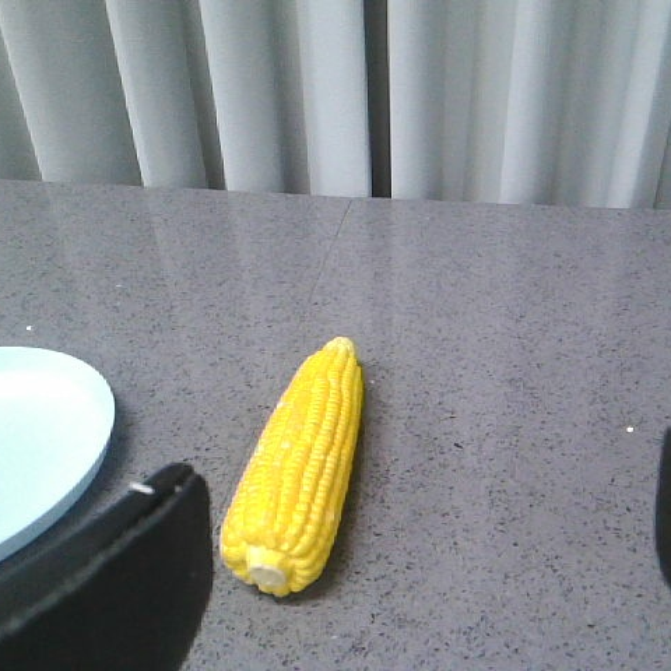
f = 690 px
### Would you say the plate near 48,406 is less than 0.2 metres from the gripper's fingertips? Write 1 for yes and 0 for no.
0

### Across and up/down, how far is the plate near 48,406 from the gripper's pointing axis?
0.235 metres left, 0.127 metres down

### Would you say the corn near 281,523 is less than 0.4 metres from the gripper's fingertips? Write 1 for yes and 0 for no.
1

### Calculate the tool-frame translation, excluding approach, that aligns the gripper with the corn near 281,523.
0.067 metres left, 0.121 metres down

